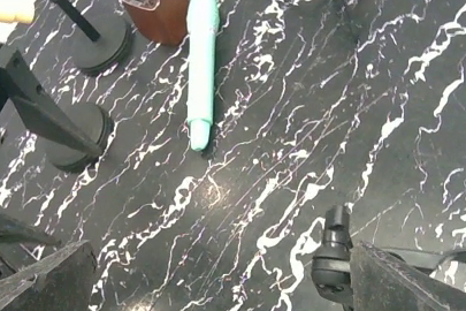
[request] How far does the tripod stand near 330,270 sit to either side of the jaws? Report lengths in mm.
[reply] 46 mm right
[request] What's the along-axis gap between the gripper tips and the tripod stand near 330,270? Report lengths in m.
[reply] 0.015 m
